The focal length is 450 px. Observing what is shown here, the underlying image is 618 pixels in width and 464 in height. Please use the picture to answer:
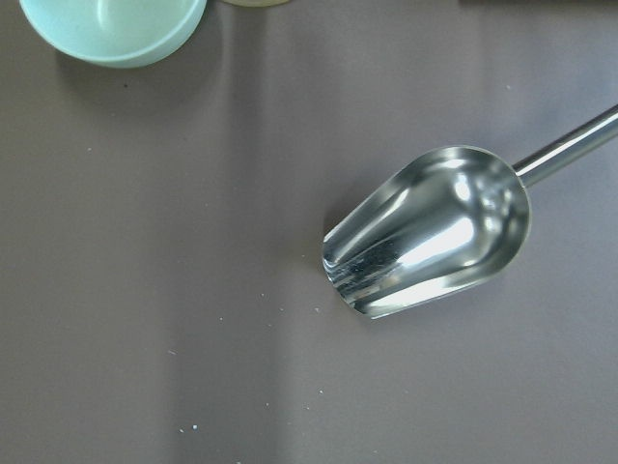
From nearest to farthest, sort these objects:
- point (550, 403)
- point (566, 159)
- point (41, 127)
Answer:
point (566, 159) → point (550, 403) → point (41, 127)

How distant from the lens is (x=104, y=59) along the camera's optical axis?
0.300 meters

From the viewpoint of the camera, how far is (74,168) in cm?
35.6

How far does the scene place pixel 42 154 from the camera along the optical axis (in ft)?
1.174

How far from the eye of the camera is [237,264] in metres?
0.347

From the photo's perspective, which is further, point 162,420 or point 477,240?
point 162,420

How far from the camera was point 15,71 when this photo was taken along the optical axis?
36.1 centimetres

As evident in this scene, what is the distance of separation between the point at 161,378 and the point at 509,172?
296 millimetres

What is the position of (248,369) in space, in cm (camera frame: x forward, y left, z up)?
(34.5, 4.8, -10.7)

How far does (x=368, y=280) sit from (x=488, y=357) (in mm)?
109

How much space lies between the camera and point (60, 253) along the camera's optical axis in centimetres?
35.5

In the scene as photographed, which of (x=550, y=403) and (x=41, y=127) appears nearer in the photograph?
(x=550, y=403)

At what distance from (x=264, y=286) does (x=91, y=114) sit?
7.68 inches

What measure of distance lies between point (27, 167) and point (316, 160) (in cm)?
23.2

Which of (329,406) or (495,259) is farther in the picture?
(329,406)

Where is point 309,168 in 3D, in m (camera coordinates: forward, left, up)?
(0.347, 0.001, 0.048)

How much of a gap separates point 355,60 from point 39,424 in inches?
14.96

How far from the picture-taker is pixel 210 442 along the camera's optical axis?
0.345 m

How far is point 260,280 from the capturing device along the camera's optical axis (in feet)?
1.136

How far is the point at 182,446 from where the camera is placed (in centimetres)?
34.6

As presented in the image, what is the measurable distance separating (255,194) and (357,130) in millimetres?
94

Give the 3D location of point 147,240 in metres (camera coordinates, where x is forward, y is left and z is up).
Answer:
(0.352, 0.128, -0.008)

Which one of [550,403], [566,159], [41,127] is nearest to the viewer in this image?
[566,159]
